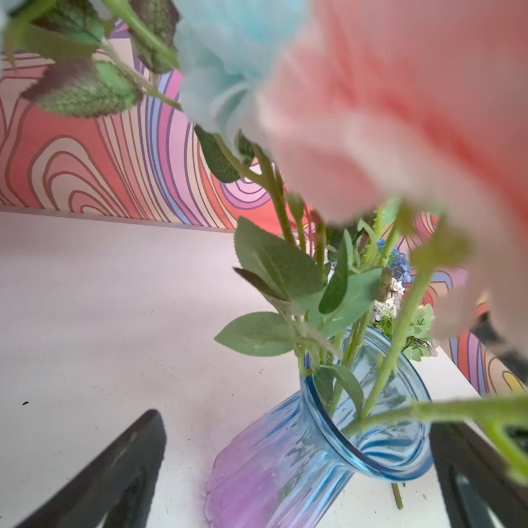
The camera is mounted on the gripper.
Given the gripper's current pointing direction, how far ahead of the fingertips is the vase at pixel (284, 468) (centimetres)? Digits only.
6.6
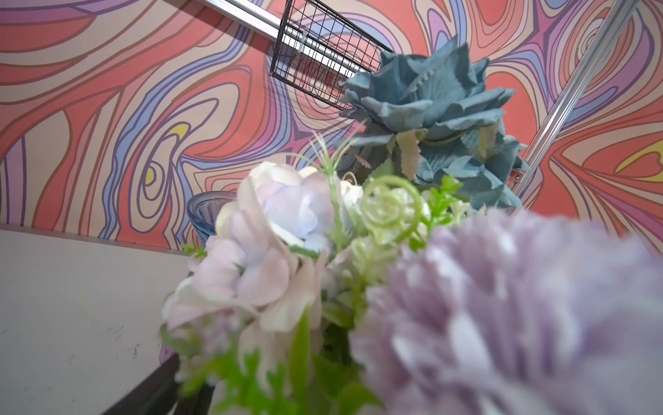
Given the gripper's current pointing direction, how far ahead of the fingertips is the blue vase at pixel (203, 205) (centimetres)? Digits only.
17.8
